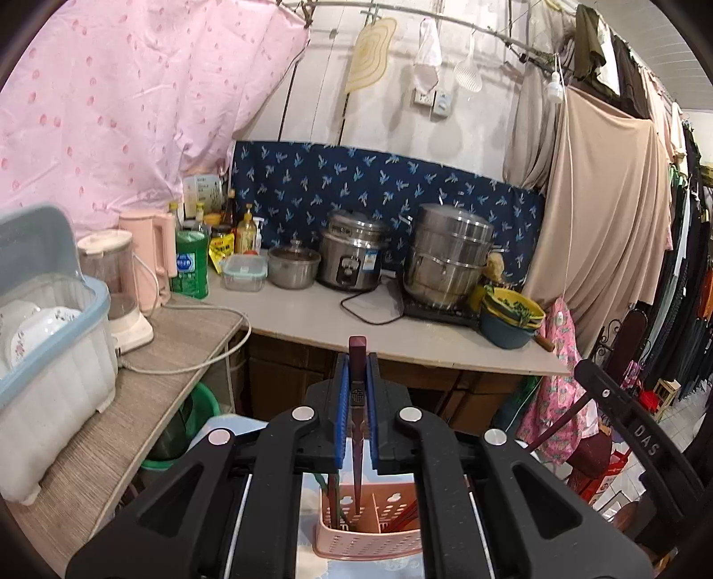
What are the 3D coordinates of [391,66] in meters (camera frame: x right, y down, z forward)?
(0.158, -1.041, 0.966)

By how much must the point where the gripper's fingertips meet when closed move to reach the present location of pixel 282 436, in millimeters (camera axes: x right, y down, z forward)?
(-21, 6, -64)

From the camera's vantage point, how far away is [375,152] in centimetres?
103.1

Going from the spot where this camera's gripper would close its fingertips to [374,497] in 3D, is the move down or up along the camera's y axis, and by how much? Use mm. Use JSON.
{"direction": "down", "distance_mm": 209}

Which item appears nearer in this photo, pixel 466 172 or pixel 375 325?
pixel 375 325

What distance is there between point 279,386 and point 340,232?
0.572m

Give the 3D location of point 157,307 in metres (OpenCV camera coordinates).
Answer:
(-0.522, 0.048, 0.575)

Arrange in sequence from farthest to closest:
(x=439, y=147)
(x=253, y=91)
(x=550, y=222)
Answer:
(x=439, y=147)
(x=550, y=222)
(x=253, y=91)

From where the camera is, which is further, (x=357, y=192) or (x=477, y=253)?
(x=357, y=192)

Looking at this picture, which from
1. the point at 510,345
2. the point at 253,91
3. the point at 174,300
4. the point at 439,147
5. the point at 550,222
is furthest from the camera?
the point at 439,147

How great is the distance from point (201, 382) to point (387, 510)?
2.171 ft

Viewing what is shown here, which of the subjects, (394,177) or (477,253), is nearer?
(477,253)

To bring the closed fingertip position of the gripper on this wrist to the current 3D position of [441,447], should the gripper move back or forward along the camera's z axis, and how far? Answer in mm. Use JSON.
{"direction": "back", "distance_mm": 69}

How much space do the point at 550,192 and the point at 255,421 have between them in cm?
133.7

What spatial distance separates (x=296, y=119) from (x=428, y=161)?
63.7cm

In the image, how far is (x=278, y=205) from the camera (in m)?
1.162

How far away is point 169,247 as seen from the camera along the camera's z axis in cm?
53.2

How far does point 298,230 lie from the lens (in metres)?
1.212

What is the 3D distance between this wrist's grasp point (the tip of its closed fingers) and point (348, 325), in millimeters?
650

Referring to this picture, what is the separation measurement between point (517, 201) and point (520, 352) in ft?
2.217

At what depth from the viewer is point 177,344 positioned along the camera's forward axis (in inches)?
19.12

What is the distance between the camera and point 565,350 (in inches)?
33.46

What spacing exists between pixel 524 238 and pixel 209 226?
4.300ft

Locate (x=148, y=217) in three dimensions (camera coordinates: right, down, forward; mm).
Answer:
(-488, -167, 489)

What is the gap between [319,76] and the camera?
0.993 meters

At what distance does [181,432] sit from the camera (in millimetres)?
540

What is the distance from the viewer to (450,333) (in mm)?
844
